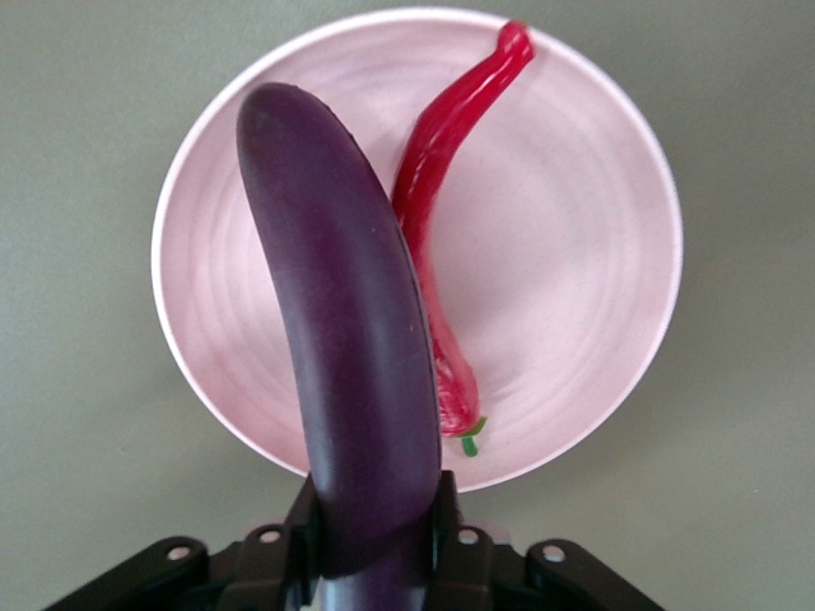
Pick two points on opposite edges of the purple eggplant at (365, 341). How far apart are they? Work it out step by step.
Real size ≈ 3.3 cm
Endpoints: (292, 356), (427, 330)
Size in pixels = √((427 − 292)² + (356 − 330)²) = 137 px
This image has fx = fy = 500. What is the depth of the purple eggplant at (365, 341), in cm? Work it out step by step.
Distance from the camera = focal length × real size / size in pixels = 500 × 3.3 / 137 = 12.0 cm
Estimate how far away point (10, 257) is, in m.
0.194
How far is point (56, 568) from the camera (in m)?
0.274
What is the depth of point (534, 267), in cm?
20.2
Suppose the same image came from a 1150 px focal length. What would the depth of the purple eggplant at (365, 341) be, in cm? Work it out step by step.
Distance from the camera = focal length × real size / size in pixels = 1150 × 3.3 / 137 = 27.7 cm
